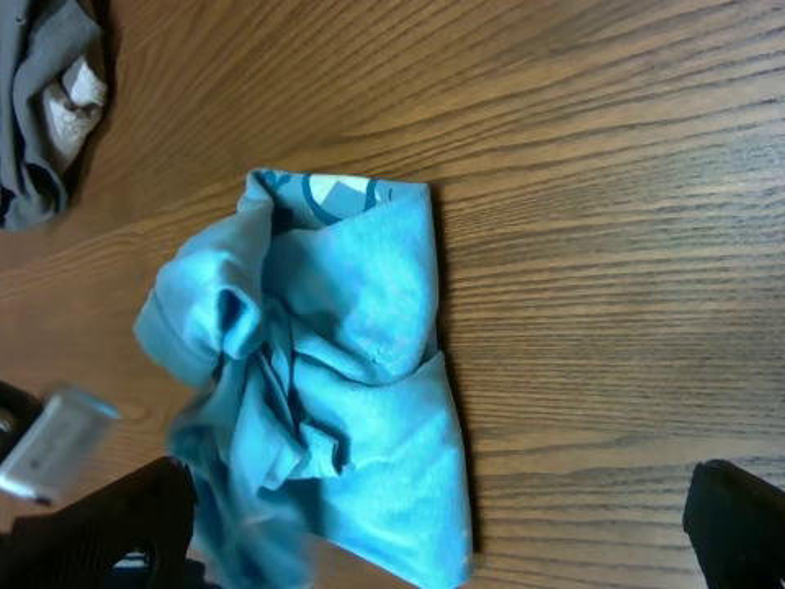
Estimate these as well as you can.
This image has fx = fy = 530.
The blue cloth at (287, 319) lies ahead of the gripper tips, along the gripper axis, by 18.2 cm.
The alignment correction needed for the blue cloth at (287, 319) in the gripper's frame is 8.4 cm to the left and 6.1 cm down.
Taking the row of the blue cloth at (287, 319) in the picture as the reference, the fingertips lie below it.
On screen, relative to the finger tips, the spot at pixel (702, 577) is lower.
